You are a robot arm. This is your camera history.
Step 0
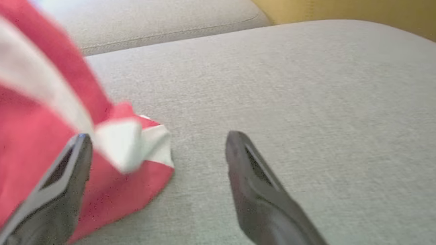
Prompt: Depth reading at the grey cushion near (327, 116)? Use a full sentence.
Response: Relative to the camera, the grey cushion near (327, 116) sits at a depth of 28.4 centimetres.

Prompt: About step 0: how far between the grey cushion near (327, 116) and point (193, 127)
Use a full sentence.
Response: The distance of the grey cushion near (327, 116) from point (193, 127) is about 10.7 centimetres.

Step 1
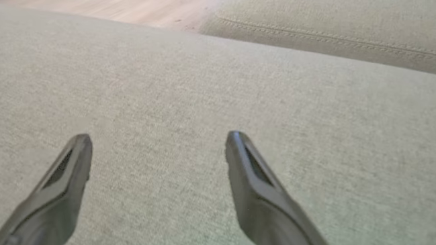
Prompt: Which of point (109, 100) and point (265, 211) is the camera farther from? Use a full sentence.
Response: Of the two, point (109, 100) and point (265, 211), the farther is point (109, 100).

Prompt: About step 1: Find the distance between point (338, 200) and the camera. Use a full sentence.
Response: From where the picture was taken, point (338, 200) is about 15.5 centimetres away.

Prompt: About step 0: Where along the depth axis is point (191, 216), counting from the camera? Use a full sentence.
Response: From where the picture was taken, point (191, 216) is about 20.3 centimetres away.

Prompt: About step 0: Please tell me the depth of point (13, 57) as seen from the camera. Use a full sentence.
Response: The distance between the camera and point (13, 57) comes out to 16.4 centimetres.

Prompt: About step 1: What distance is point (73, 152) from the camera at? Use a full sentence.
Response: Seen from the camera, point (73, 152) lies at a depth of 9.1 centimetres.

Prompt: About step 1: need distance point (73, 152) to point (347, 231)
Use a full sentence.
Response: Point (347, 231) lies at a distance from point (73, 152) of about 11.1 centimetres.

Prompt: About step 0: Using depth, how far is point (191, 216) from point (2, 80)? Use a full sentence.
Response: Measured point to point, point (191, 216) and point (2, 80) are 13.5 centimetres apart.

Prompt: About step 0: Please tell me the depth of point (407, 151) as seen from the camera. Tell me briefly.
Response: Along the camera's viewing axis, point (407, 151) is 25.2 centimetres out.

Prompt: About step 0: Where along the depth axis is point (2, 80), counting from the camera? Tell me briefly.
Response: The distance from the camera to point (2, 80) is 16.2 centimetres.

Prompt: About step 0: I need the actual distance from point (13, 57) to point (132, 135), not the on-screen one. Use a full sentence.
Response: The segment joining point (13, 57) and point (132, 135) has a length of 8.0 centimetres.

